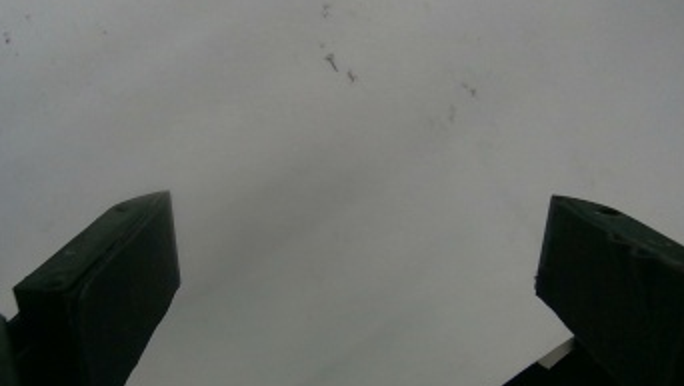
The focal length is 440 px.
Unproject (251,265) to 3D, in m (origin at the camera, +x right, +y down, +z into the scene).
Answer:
(-0.038, 0.030, 0.178)

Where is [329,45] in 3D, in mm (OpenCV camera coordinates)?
(-6, -61, 176)

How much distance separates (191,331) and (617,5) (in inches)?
9.16

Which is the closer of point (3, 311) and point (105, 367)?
point (105, 367)

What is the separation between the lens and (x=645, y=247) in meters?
0.07

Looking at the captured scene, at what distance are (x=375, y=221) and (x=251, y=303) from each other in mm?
62

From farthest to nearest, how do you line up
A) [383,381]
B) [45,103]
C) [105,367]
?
[383,381], [45,103], [105,367]

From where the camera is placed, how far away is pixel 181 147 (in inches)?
6.66

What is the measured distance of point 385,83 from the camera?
0.18m

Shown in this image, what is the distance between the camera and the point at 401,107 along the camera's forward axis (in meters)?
0.18

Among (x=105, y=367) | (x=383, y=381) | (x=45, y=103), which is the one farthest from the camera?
(x=383, y=381)

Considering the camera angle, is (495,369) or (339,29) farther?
(495,369)

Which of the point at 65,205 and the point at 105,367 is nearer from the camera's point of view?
the point at 105,367

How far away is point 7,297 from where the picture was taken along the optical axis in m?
0.16

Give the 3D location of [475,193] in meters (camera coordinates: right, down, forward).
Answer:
(0.057, 0.000, 0.193)

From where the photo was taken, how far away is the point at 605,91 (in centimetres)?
20.1

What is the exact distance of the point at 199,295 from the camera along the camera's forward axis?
0.575 feet

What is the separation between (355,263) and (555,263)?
10.2cm

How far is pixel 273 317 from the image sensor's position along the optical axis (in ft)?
0.60

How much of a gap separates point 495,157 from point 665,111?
8.5 cm

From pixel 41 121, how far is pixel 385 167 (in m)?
0.14

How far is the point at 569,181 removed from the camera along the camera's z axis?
0.20 meters

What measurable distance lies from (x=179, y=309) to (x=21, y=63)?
0.11 meters
